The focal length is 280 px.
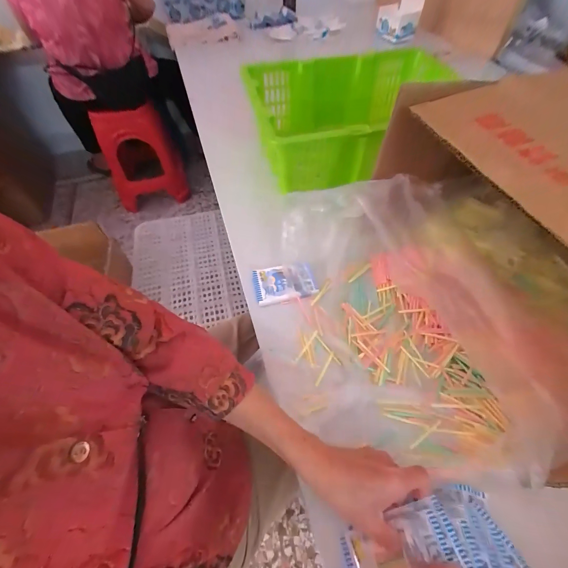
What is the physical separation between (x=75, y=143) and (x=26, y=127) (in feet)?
0.883

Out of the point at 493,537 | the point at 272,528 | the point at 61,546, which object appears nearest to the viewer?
the point at 61,546

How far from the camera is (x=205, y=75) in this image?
0.750 metres

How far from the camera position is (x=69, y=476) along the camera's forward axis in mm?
205

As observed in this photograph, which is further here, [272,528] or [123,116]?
[123,116]

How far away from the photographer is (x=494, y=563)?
0.886 ft

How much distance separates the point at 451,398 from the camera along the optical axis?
0.378 meters

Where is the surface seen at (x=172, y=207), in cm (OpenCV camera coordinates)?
(-58.2, -39.9, 148.0)

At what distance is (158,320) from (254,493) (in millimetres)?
326

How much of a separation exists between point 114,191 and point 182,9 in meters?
0.915

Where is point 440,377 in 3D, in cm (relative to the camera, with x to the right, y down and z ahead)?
(22.0, 13.1, 39.7)

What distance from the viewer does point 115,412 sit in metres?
0.255

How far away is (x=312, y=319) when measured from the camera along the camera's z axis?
446 millimetres

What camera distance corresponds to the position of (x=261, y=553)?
778 millimetres

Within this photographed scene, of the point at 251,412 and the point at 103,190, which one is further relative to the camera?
the point at 103,190

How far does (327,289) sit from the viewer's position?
1.572ft

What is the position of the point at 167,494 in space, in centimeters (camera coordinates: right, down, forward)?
(-12.5, 22.5, 30.2)

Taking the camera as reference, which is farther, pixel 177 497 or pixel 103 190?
pixel 103 190

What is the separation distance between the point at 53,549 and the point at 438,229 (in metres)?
0.525

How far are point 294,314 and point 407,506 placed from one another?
0.271 meters

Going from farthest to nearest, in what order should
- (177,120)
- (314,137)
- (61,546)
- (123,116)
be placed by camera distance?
(177,120), (123,116), (314,137), (61,546)

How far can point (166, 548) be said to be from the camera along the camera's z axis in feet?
0.960

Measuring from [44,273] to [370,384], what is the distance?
377mm
